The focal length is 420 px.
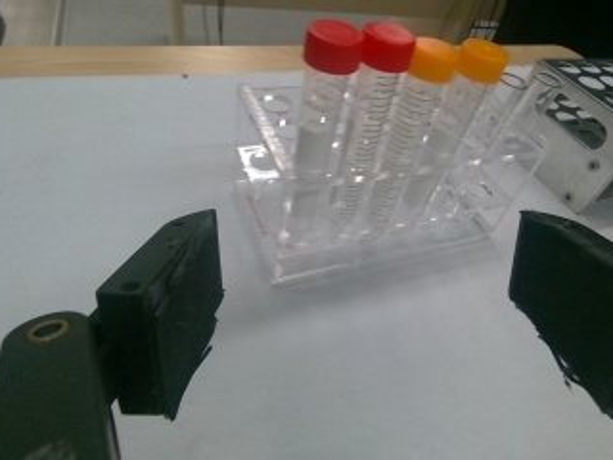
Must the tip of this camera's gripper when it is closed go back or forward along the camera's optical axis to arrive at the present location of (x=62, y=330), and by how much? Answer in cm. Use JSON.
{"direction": "back", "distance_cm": 4.7}

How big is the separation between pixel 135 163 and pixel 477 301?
0.228m

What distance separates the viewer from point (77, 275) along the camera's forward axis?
210mm

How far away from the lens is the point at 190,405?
0.570ft

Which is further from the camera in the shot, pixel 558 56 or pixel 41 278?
pixel 558 56

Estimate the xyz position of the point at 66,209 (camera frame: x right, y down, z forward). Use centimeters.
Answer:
(-13.5, -1.1, 23.9)

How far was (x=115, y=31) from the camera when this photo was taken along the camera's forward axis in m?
1.951

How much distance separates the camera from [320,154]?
0.586 feet

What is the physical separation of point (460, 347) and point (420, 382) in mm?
32

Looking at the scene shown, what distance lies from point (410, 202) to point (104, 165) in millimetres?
191

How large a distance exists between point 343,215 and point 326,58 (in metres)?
0.088

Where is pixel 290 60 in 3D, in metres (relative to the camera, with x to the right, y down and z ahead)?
(-0.017, -0.186, 0.457)

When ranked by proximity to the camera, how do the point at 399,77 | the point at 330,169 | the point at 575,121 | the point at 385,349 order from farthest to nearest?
the point at 575,121 → the point at 385,349 → the point at 330,169 → the point at 399,77

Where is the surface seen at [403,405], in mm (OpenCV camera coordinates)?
(44, 79, 185)

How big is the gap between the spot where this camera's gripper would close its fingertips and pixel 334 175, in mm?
75

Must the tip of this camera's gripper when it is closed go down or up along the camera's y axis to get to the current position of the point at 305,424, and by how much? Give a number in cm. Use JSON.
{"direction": "down", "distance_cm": 8.0}

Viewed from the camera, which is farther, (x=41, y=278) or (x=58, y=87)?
(x=58, y=87)

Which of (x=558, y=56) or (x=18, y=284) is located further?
(x=558, y=56)

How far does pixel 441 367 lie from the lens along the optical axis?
0.201m

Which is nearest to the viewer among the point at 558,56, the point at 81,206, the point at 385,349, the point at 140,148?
the point at 385,349

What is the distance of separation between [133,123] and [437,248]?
0.228 metres

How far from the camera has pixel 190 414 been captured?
0.561 ft

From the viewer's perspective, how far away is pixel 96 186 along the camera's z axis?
9.99 inches

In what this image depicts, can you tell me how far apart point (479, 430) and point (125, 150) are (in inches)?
10.33

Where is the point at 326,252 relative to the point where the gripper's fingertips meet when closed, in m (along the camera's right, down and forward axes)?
(-0.003, 0.010, 0.122)

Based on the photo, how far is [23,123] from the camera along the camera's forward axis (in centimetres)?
28.4

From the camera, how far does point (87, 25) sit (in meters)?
1.945
